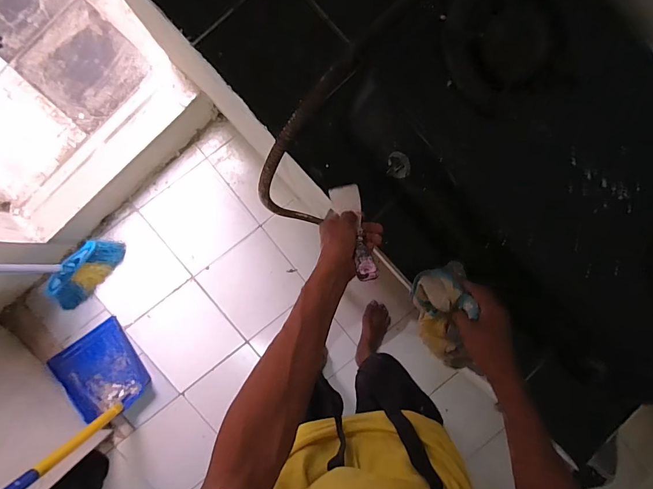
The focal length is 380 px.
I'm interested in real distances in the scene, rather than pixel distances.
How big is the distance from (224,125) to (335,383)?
101.7cm

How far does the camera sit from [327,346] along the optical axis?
54.57 inches

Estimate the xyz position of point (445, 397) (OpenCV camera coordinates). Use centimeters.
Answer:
(47.3, 61.2, 142.6)

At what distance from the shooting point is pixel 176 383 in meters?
1.354

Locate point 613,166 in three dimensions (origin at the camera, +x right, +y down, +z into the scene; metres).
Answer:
(0.426, -0.113, 0.541)

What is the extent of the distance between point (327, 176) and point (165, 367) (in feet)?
3.553

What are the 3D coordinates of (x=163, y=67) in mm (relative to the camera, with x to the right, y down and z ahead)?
(-501, -542, 1238)

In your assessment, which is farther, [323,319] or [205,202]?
[205,202]

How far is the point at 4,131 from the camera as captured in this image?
1.222 meters

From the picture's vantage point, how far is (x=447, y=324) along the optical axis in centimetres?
55.2

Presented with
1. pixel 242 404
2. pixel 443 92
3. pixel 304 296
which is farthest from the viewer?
pixel 443 92

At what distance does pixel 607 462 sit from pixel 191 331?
5.560 feet

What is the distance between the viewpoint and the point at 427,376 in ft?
4.267

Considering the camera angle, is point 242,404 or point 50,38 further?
point 50,38

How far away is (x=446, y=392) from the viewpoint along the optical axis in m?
1.429

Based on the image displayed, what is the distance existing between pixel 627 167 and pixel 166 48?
1.196 metres

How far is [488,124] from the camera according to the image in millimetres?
539

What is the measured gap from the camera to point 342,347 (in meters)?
1.372

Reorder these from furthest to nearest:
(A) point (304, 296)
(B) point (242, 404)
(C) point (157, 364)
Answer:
(C) point (157, 364) > (A) point (304, 296) > (B) point (242, 404)

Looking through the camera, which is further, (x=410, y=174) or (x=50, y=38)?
(x=50, y=38)

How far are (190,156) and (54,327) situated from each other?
764mm

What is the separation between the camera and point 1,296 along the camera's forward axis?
130.8cm

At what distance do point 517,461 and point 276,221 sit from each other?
108.8 cm
